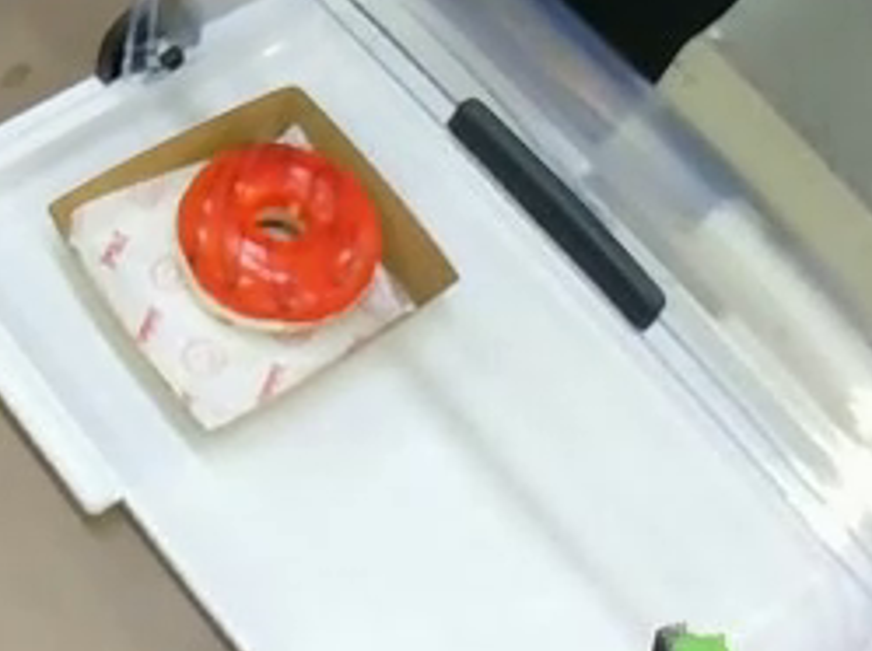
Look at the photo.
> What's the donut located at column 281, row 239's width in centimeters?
9.0
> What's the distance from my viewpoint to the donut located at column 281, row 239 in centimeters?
56.4
